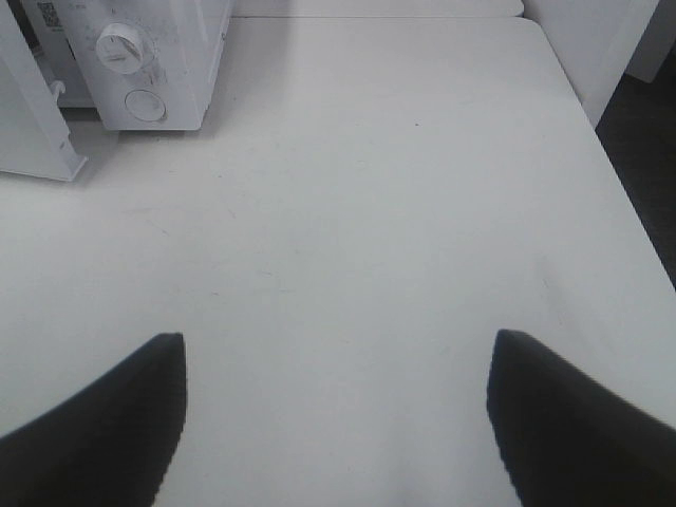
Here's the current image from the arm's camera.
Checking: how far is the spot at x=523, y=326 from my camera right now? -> It's roughly 399mm from the lens.
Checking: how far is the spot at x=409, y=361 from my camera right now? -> It's roughly 380mm from the lens.
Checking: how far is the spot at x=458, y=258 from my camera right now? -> It's roughly 439mm from the lens.
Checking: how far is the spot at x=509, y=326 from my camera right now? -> It's roughly 399mm from the lens.
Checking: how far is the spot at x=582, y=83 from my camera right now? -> It's roughly 583mm from the lens.
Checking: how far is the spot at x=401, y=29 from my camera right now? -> It's roughly 668mm from the lens.
